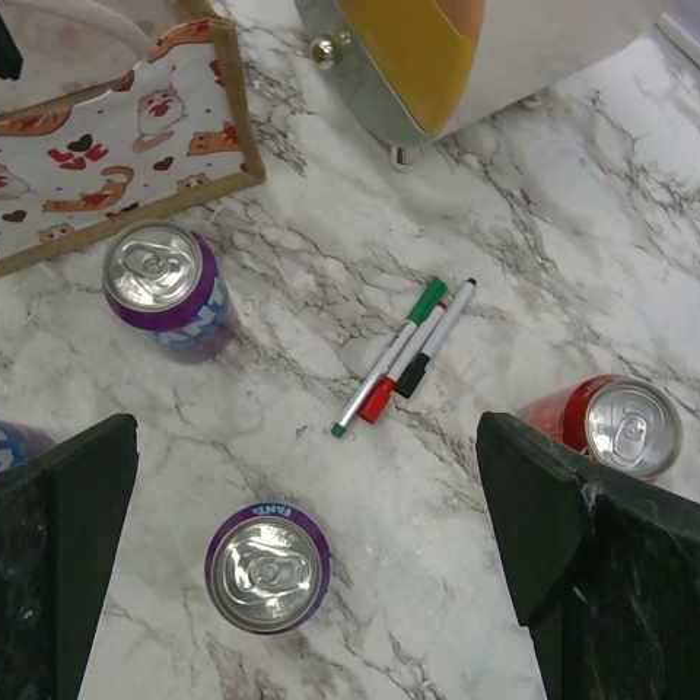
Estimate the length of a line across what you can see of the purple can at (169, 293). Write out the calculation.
Physical span: about 6.0 cm
Opposite edges: (143, 330), (206, 243)
Span in pixels = sqrt((206 - 143)^2 + (330 - 243)^2) = 107 px
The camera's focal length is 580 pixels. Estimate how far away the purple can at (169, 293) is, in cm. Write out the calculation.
Depth = focal length * physical span / span in pixels = 580 * 6.0 / 107 = 32.5 cm
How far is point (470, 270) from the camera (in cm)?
44.3
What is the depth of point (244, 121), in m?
0.380
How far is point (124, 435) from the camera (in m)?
0.138
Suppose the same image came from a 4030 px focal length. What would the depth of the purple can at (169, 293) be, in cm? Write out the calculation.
Depth = focal length * physical span / span in pixels = 4030 * 6.0 / 107 = 226.0 cm
